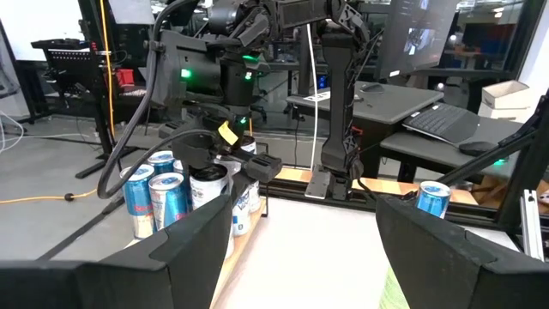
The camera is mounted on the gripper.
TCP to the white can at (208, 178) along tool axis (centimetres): 27.6
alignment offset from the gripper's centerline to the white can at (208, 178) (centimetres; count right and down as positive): -11.1, 11.4
